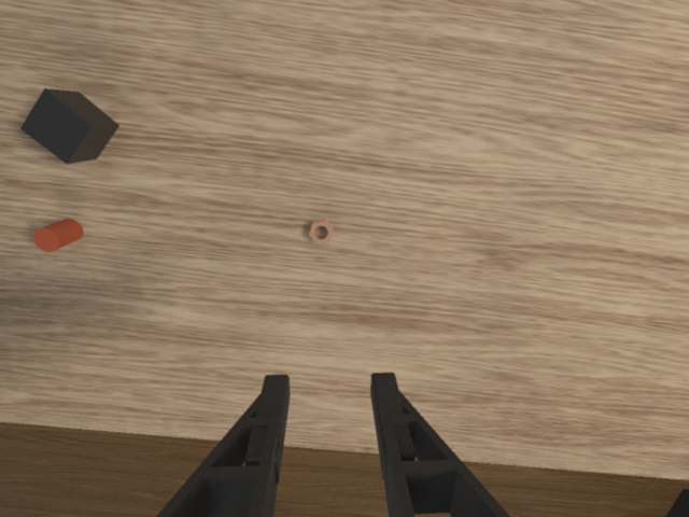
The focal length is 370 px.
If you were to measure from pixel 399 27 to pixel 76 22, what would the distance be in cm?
20.4

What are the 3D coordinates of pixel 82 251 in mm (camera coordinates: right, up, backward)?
(-204, 5, -287)

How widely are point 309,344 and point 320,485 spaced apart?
4.875 ft

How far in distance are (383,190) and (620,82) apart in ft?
0.57

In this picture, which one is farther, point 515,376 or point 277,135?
point 515,376

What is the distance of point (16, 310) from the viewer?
0.999 feet

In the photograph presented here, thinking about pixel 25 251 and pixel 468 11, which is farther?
pixel 25 251

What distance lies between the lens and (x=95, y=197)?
272 millimetres

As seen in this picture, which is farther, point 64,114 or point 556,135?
point 556,135

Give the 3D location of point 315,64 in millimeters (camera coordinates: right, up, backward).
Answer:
(-19, 128, -243)

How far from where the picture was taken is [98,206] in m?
0.28

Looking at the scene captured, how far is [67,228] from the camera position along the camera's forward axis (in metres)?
0.27

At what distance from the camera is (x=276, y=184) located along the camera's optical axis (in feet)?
0.89

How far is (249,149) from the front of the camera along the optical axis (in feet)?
0.86

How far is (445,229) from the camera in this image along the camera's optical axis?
285 millimetres

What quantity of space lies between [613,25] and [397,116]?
14.6 cm

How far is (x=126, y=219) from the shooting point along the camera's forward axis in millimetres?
278
